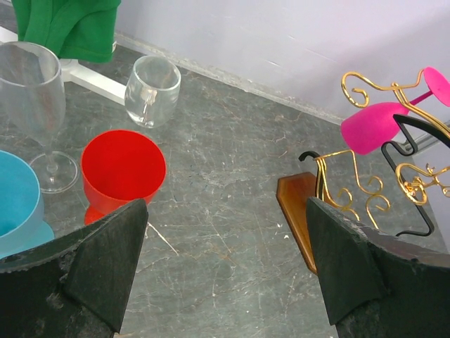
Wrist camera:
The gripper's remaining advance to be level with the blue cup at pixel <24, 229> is 1 in.
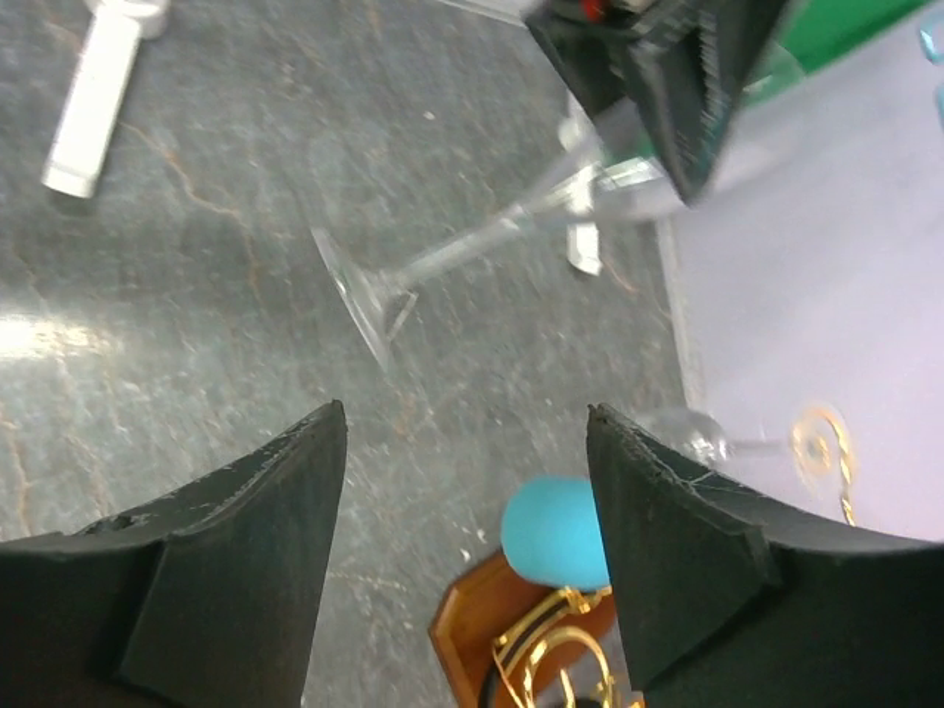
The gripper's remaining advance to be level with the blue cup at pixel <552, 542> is 3 in.
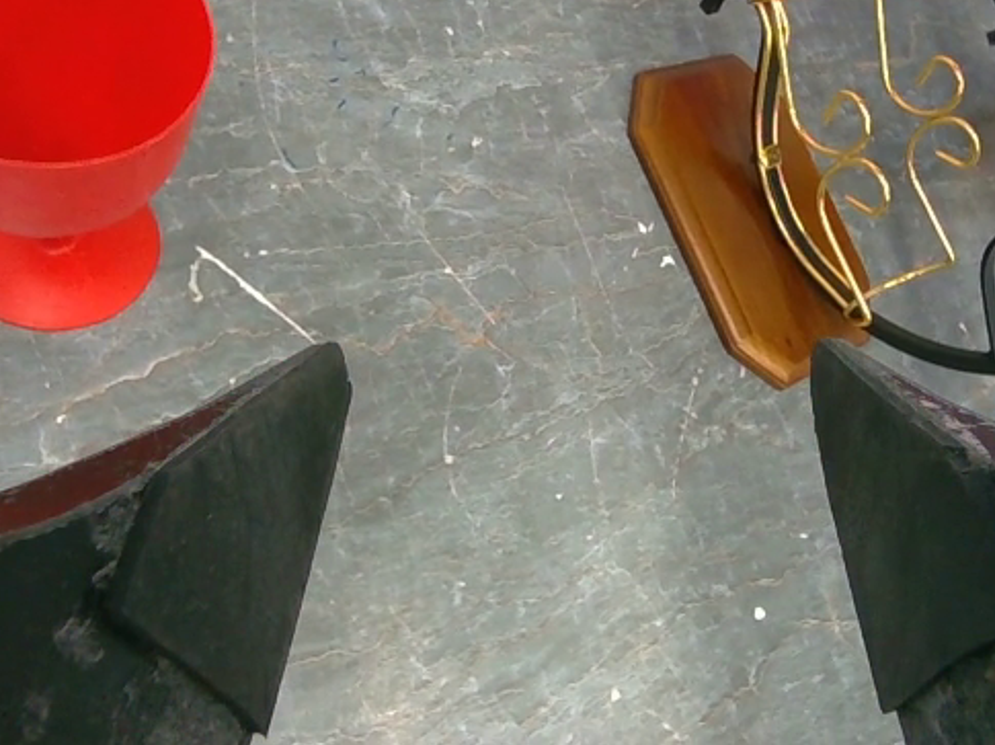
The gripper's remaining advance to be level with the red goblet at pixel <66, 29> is 5 in.
